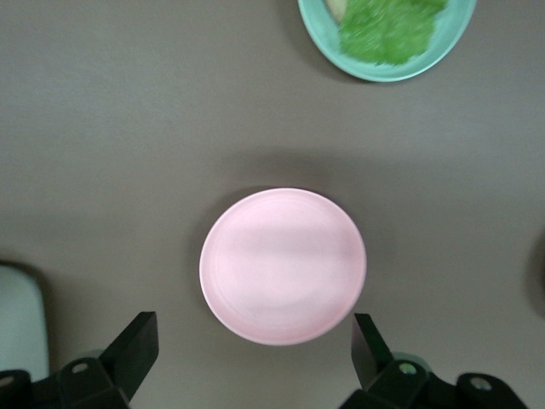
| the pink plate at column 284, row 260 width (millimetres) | 199 |
